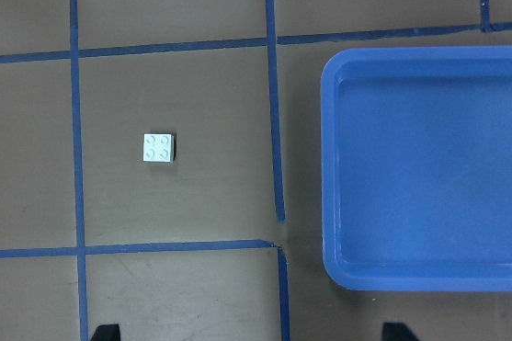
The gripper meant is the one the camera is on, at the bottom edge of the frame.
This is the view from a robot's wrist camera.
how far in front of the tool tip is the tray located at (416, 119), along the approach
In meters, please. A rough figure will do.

Something like 0.34 meters.

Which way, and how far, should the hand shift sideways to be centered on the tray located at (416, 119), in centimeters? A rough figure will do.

Roughly 21 centimeters right.

